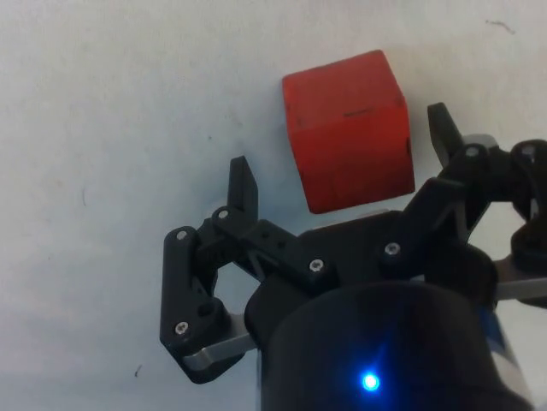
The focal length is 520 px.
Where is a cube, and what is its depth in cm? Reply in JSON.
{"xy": [349, 129], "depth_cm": 21.1}
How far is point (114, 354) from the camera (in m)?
0.391
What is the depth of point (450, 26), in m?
0.239
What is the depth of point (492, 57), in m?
0.250
